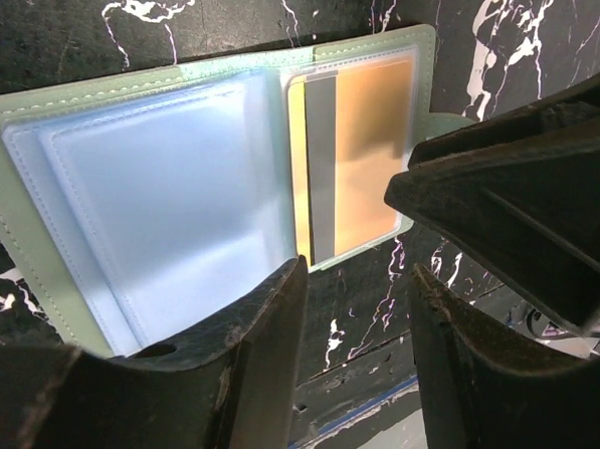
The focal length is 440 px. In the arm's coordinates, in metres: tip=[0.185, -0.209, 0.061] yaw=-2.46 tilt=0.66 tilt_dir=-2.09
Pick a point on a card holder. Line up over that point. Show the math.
Card holder: pixel (144, 188)
Going straight down, the gripper lands at: (297, 208)
Error right in the picture: about -0.050 m
Error up in the picture: about 0.027 m
Picture right, in the arm's axes = (cos(yaw), sin(yaw)) = (cos(-2.46), sin(-2.46)) = (-0.777, -0.630)
Picture up, in the arm's axes = (-sin(yaw), cos(yaw)) = (0.630, -0.777)
Move = error right * picture right + error up * picture up = -0.050 * (-0.777, -0.630) + 0.027 * (0.630, -0.777) = (0.056, 0.011) m
New position = tip + move = (0.185, -0.209) + (0.056, 0.011) = (0.241, -0.198) m
Length of the move = sqrt(0.056^2 + 0.011^2) = 0.057 m
Already lined up (within 0.02 m)? 0.057 >= 0.02, so no
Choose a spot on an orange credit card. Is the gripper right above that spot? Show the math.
Orange credit card: pixel (370, 148)
Going straight down, the gripper lands at: (297, 208)
Error right in the picture: about 0.035 m
Error up in the picture: about 0.016 m
Picture right, in the arm's axes = (cos(yaw), sin(yaw)) = (cos(-2.46), sin(-2.46)) = (-0.777, -0.630)
Picture up, in the arm's axes = (-sin(yaw), cos(yaw)) = (0.630, -0.777)
Move = error right * picture right + error up * picture up = 0.035 * (-0.777, -0.630) + 0.016 * (0.630, -0.777) = (-0.017, -0.034) m
New position = tip + move = (0.185, -0.209) + (-0.017, -0.034) = (0.168, -0.243) m
Length of the move = sqrt((-0.017)^2 + (-0.034)^2) = 0.038 m
Lined up (within 0.02 m)? 0.038 >= 0.02, so no
